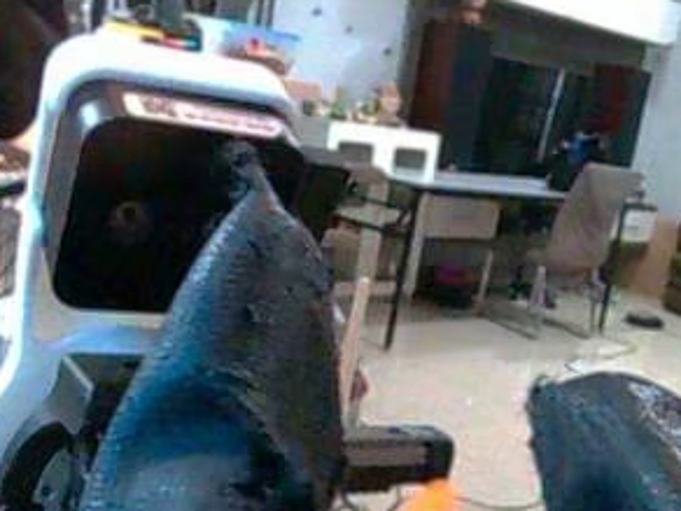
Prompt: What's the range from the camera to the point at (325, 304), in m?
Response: I'd estimate 0.091 m.

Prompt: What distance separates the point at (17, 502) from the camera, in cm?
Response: Around 18.0 cm.

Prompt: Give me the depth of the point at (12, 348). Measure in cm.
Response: Approximately 18.4 cm.

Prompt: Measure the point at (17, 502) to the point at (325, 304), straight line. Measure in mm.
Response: Somewhere around 116 mm.

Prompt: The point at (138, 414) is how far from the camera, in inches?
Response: 2.7 in, roughly.

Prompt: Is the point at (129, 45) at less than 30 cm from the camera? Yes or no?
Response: yes

